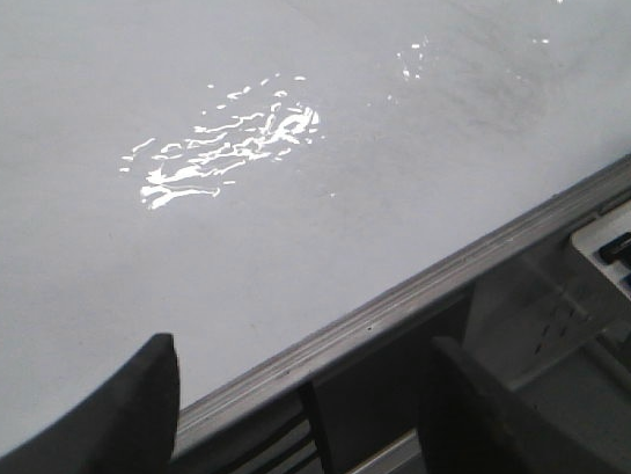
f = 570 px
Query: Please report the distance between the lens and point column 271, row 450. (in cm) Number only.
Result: 43
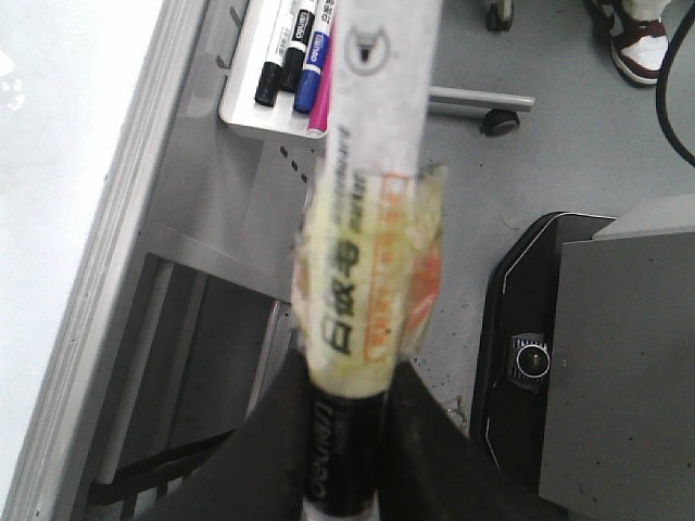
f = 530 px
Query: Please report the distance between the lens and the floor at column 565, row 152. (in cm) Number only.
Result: 105
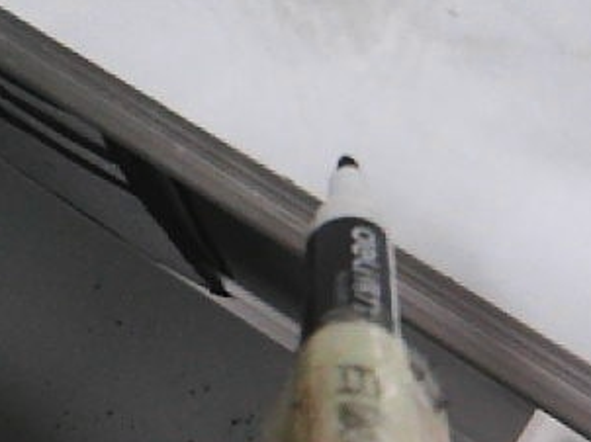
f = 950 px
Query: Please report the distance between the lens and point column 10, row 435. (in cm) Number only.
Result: 116
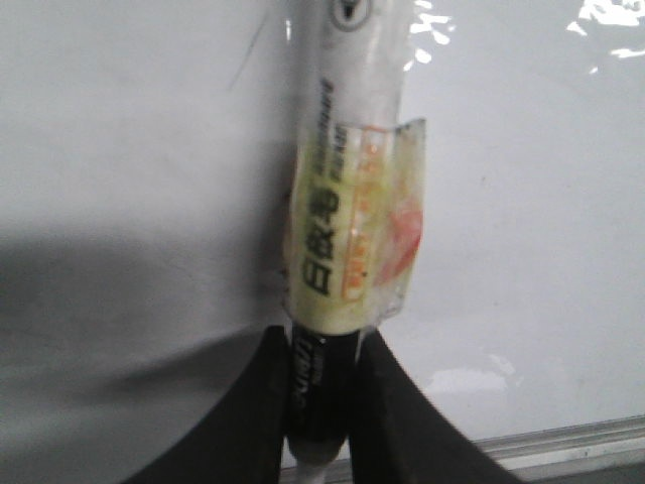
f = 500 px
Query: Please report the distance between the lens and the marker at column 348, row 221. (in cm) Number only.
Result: 9
